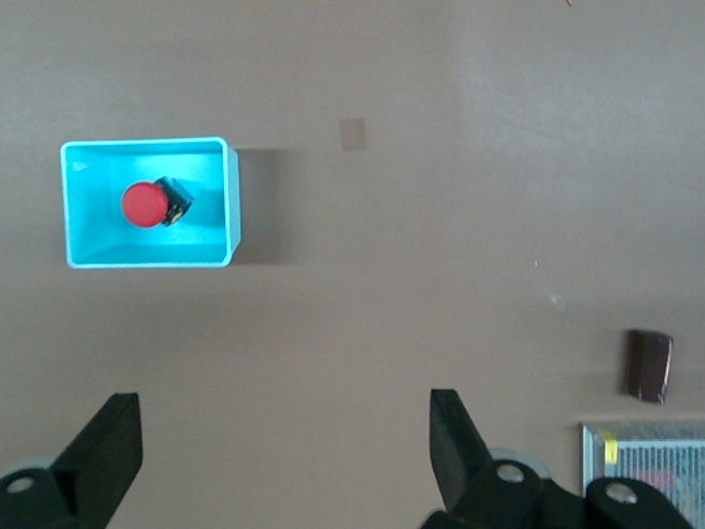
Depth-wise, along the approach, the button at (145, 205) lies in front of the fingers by 27.5 cm.
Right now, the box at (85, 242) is 37.1 cm from the gripper tips.
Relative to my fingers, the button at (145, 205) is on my left.
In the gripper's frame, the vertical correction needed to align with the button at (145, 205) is 3.9 cm up.
